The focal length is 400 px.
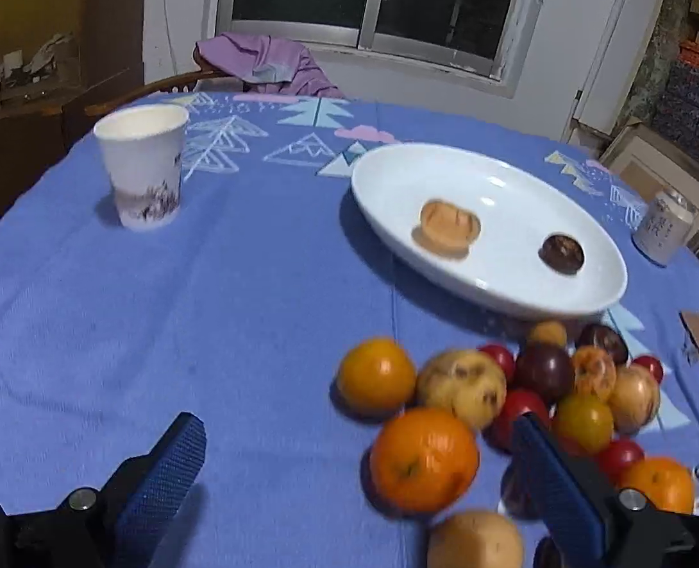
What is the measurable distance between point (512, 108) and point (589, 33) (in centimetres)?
49.1

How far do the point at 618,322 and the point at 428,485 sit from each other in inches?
10.28

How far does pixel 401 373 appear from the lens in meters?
0.180

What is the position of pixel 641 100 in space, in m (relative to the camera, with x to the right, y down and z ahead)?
(1.249, -0.823, 1.223)

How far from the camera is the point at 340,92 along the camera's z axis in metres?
0.956

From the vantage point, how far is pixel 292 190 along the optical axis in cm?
35.0

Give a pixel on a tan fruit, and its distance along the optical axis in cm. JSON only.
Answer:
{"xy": [450, 219], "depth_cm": 27.2}

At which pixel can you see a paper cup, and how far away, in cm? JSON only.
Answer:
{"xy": [143, 163], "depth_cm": 24.1}

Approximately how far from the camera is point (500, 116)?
138.6 centimetres

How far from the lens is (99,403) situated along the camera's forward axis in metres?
0.164

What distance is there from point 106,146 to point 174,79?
0.926 meters

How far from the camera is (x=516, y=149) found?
1.884 ft

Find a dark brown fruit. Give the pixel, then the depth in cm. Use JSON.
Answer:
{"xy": [562, 253], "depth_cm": 30.1}

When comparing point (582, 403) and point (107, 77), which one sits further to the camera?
point (107, 77)

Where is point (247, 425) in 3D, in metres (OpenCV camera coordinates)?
(-0.049, 0.067, 0.176)

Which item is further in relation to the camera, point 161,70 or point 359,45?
point 359,45

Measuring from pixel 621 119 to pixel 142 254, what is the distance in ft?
5.910

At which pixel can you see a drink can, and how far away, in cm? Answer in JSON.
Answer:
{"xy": [665, 224], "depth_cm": 36.7}

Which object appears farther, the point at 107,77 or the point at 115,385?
the point at 107,77

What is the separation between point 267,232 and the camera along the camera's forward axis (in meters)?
0.296

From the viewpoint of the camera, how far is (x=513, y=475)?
0.174m
